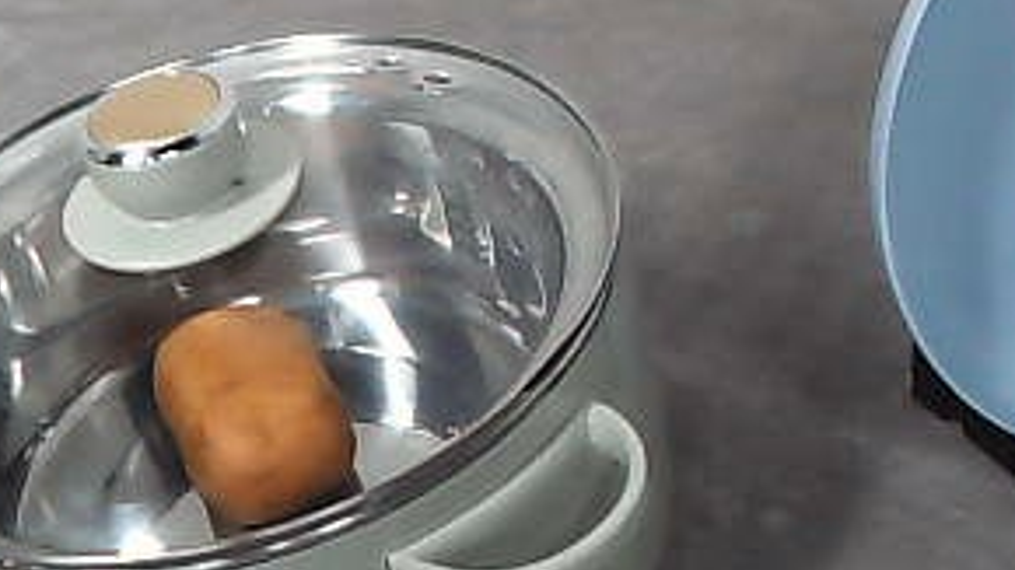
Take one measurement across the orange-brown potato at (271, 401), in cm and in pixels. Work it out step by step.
True size ≈ 5.1 cm
Endpoints: (179, 445), (328, 375)
Apparent size = √((328 - 179)² + (445 - 375)²) = 165 px
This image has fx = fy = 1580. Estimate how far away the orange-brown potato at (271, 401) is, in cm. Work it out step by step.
Distance = focal length × true size / apparent size = 1580 × 5.1 / 165 = 48.8 cm
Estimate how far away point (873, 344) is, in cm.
57.8
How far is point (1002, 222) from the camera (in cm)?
48.7
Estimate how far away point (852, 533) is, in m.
0.52
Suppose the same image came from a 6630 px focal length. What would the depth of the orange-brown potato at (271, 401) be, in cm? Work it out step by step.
Distance = focal length × true size / apparent size = 6630 × 5.1 / 165 = 204.9 cm
